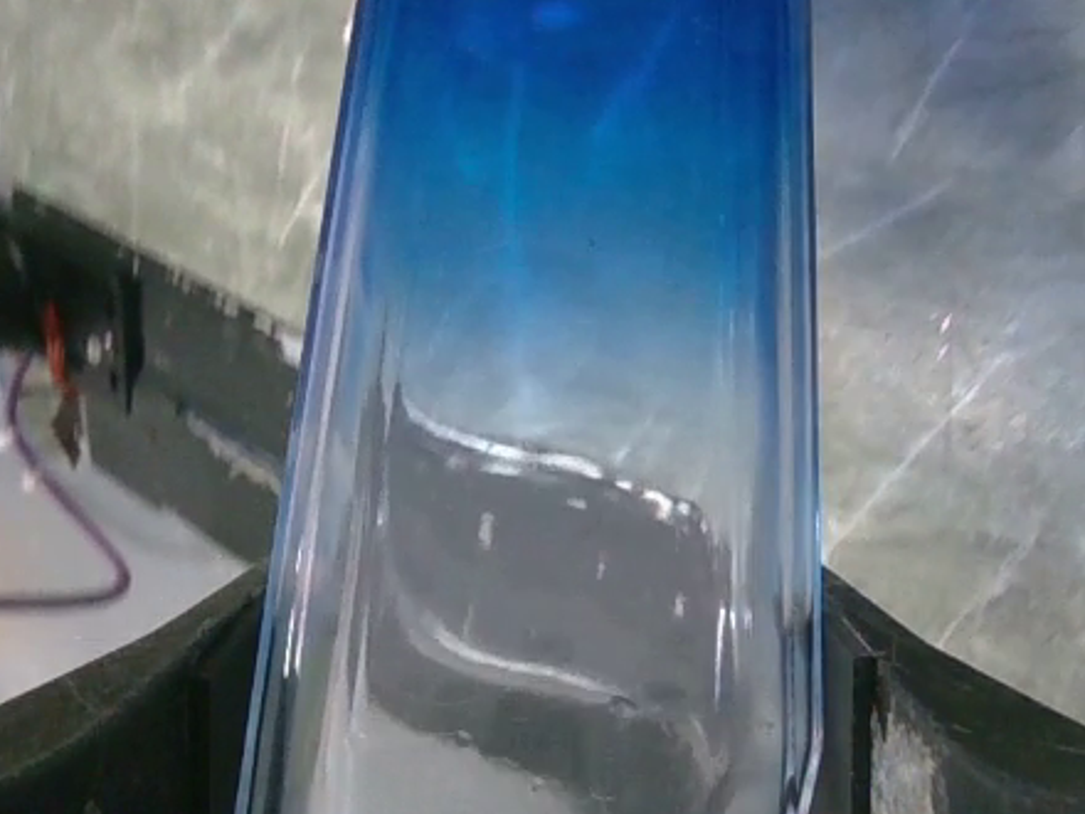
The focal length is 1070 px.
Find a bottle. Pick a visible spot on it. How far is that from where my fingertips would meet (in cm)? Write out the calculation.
Where the fingertips would meet: pixel (554, 571), depth: about 14.9 cm
Bottle: pixel (536, 711), depth: about 10.9 cm
Forward = object depth - fingertip depth = 10.9 - 14.9 = -4.0 cm
Right of the fingertips: about 0.0 cm
Down from the fingertips: about 0.9 cm
Distance = sqrt(forward^2 + right^2 + down^2) = sqrt((-4.0)^2 + 0.0^2 + 0.9^2) = 4.1 cm
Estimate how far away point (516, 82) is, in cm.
13.1
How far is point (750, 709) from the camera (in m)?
0.11
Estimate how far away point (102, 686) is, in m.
0.09
